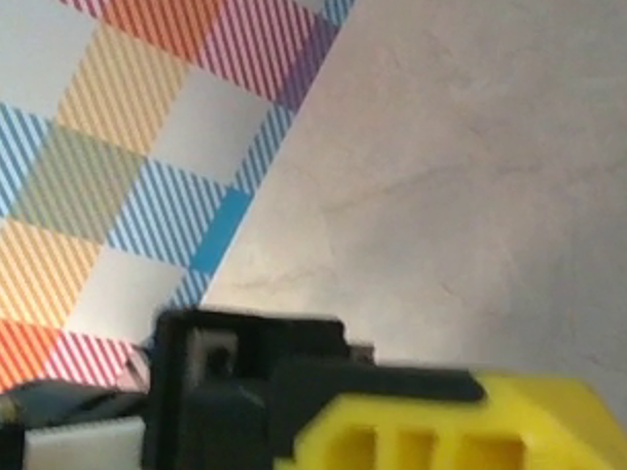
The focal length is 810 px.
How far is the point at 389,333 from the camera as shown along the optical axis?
20.95 inches

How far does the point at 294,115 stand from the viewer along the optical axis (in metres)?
0.745

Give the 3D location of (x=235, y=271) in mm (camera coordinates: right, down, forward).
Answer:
(-64, 31, 680)

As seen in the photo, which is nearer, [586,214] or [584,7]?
[586,214]

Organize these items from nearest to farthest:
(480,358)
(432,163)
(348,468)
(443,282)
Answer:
(348,468), (480,358), (443,282), (432,163)

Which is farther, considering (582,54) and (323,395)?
(582,54)

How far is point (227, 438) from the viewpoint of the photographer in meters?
0.150

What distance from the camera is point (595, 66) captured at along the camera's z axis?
0.464 m

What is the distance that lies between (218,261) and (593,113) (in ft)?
1.362

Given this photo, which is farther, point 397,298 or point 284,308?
point 284,308

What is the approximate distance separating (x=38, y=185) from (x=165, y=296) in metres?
0.167

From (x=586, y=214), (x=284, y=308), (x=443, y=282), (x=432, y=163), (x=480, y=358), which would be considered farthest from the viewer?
(x=284, y=308)

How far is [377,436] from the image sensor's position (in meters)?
0.140

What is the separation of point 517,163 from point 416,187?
0.080 meters

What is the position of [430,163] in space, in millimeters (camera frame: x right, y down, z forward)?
(79, -49, 543)

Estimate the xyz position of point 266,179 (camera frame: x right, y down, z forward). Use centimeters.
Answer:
(-3.9, -4.7, 68.3)

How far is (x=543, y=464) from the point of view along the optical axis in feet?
0.411

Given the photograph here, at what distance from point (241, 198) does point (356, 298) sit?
230 mm

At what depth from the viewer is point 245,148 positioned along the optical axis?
734 millimetres

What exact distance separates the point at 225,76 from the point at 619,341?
412mm

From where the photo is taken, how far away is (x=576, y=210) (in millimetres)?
449

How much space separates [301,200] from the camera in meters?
0.637

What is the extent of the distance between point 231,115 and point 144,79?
88 mm
